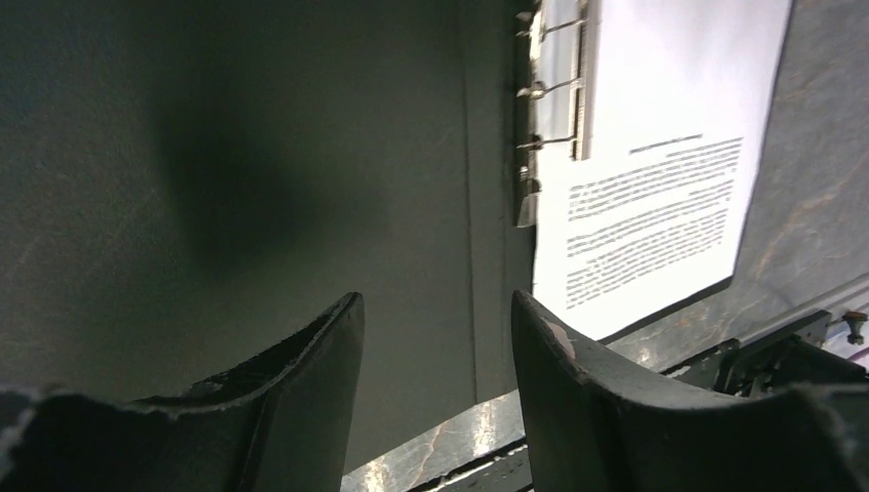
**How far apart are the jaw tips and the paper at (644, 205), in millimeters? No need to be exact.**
184

